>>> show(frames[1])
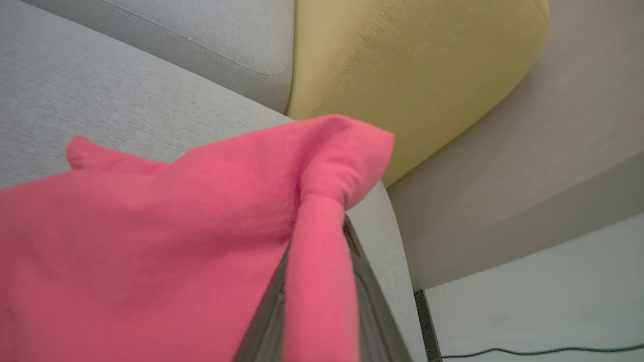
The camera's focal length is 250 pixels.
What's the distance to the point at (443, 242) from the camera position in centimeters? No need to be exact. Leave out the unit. 50
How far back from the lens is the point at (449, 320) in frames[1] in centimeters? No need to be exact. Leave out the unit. 61
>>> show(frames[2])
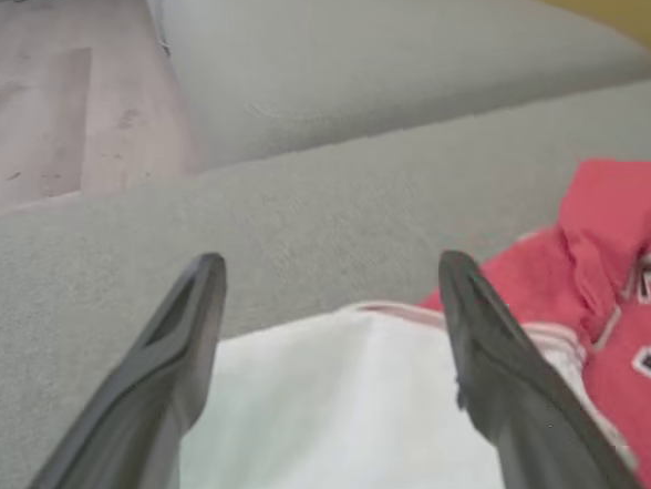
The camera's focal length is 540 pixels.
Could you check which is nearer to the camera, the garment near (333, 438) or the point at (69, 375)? garment near (333, 438)
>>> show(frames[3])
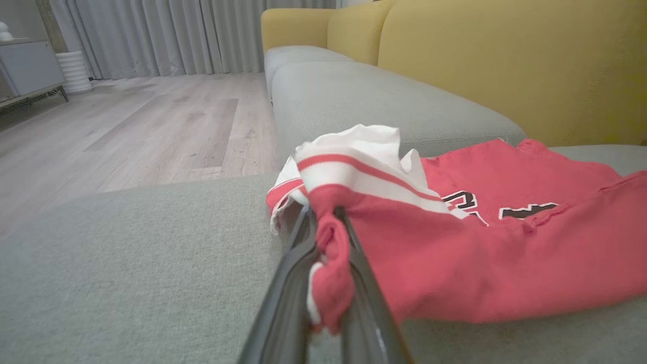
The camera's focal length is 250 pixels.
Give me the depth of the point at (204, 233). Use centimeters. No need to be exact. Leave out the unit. 21
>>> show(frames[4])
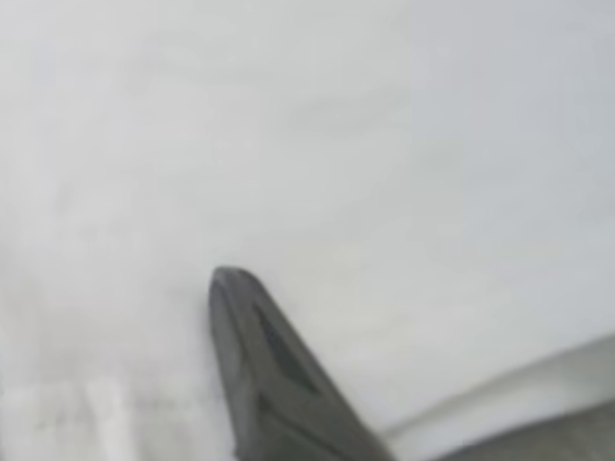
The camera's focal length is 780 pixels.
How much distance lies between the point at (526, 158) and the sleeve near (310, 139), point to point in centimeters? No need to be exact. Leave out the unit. 3
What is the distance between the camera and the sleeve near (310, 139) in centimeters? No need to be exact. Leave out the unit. 12
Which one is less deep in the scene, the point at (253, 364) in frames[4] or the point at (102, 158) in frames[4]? point at (253, 364) in frames[4]
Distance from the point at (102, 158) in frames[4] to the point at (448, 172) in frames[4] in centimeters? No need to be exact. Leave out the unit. 5
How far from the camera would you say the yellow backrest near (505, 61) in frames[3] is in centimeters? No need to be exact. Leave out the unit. 66
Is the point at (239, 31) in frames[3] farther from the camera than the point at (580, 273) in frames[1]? Yes
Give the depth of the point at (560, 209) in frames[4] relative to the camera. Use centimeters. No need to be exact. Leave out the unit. 12
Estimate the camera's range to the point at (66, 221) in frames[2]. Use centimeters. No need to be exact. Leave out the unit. 35
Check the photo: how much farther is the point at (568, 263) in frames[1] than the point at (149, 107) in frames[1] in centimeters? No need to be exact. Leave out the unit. 21
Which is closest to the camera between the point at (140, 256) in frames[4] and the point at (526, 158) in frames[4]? point at (140, 256) in frames[4]
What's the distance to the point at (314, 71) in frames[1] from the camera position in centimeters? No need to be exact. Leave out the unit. 47
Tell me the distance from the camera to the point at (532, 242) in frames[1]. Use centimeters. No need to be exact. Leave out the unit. 47
